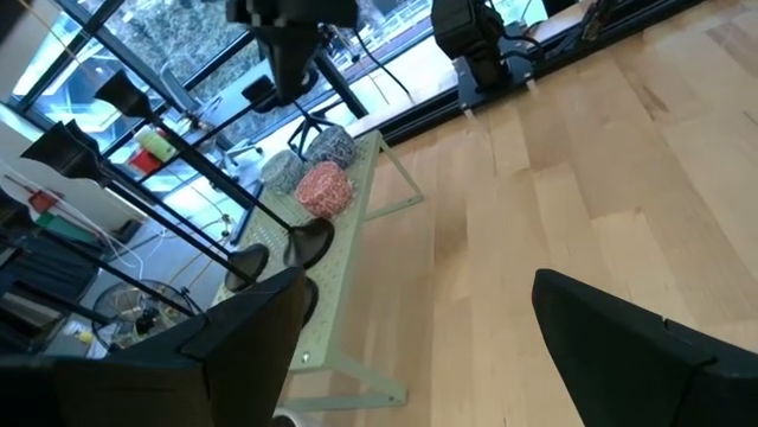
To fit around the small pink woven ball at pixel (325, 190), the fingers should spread 60mm.
